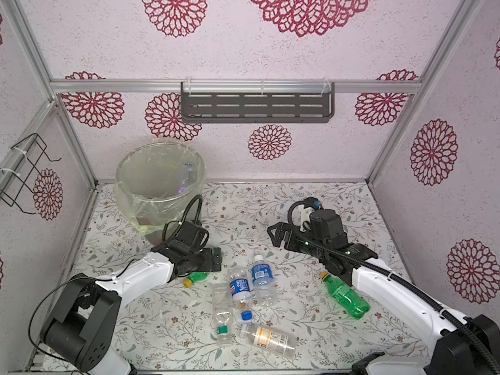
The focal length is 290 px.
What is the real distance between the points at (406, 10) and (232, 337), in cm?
102.4
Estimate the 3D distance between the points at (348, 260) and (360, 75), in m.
0.667
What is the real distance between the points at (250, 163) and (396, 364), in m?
0.849
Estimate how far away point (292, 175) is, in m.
1.270
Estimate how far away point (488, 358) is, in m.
0.384
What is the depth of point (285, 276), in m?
0.962
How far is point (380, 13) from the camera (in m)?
0.808
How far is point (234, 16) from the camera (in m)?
0.807
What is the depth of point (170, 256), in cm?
65.1
